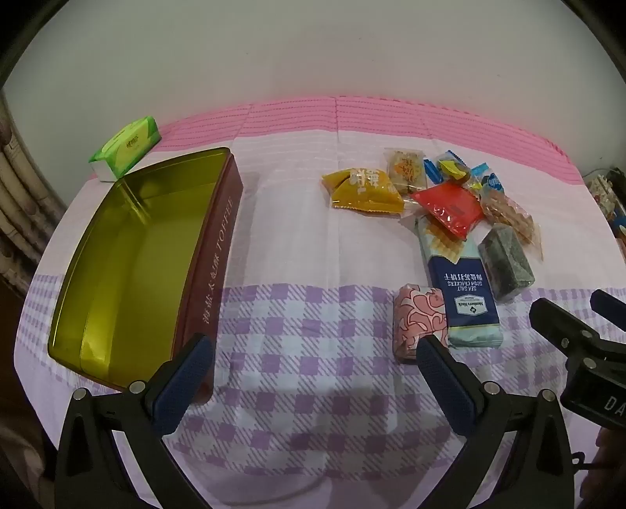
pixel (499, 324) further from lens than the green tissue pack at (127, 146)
No
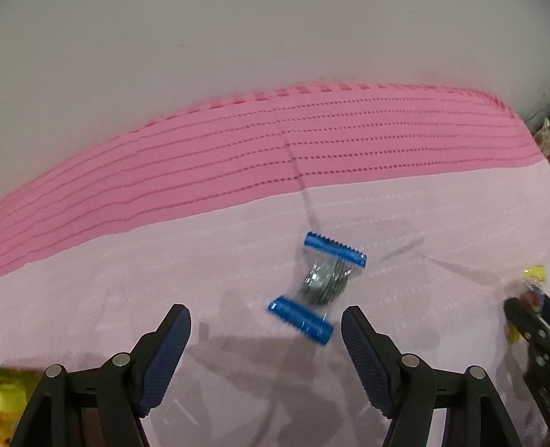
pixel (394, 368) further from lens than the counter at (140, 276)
No
